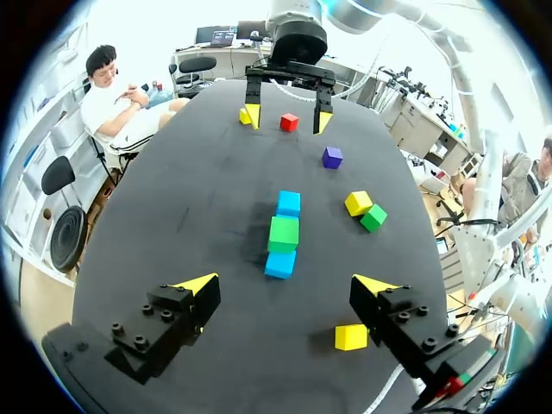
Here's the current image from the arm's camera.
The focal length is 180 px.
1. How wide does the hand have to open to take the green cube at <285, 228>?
3.1 cm
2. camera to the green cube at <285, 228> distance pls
19.3 cm
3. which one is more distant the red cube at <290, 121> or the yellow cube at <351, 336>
The red cube
